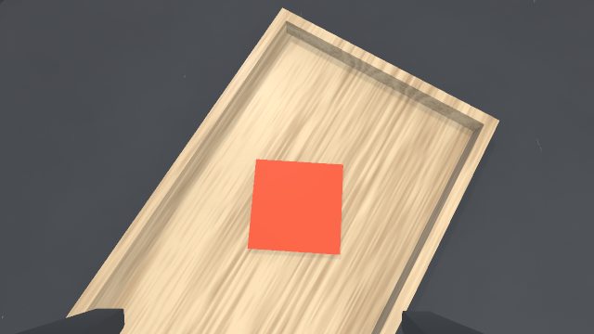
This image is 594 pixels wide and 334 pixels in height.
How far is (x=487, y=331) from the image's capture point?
0.19 meters

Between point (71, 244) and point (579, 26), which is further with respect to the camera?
point (579, 26)

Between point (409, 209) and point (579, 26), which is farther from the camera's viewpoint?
point (579, 26)

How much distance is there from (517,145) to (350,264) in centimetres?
13.4

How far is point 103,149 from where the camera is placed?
216 millimetres

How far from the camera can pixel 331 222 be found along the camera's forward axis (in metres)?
0.20

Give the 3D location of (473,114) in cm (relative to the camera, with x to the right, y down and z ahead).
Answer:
(10.8, -3.2, 20.3)

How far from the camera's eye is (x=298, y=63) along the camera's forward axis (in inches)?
8.88

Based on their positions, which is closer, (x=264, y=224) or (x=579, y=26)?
(x=264, y=224)

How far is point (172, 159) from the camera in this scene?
8.43 inches

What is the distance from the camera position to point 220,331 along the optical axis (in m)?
0.19

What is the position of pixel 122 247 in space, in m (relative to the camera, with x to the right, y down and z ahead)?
(-0.098, 0.045, 0.186)

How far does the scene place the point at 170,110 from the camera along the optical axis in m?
0.22

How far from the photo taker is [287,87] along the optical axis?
222mm

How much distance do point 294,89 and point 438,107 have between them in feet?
0.30

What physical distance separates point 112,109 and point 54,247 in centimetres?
9.2

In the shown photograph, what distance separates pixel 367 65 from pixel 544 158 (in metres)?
0.13

